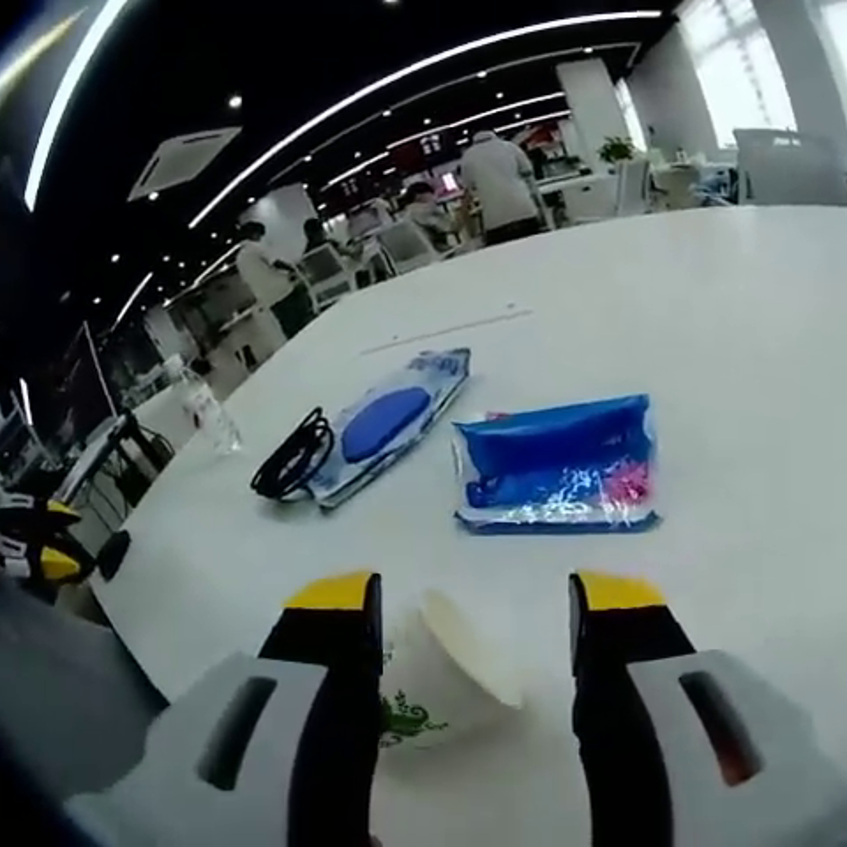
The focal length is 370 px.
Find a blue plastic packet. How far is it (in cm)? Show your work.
Position in the image: (563, 468)
Opposite edges: (554, 408), (556, 531)
Apparent span = sqrt((556 - 554)^2 + (531 - 408)^2) = 123 px
Actual span: about 7.6 cm
Depth = focal length * actual span / apparent span = 370 * 7.6 / 123 = 22.9 cm
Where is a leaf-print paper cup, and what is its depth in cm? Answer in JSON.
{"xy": [450, 706], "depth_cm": 14.1}
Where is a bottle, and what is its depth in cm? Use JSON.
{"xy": [207, 413], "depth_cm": 44.1}
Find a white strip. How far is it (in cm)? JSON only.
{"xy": [284, 142], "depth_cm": 320.6}
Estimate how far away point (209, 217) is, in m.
4.025
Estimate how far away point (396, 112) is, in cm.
397.6
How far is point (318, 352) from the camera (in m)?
0.724
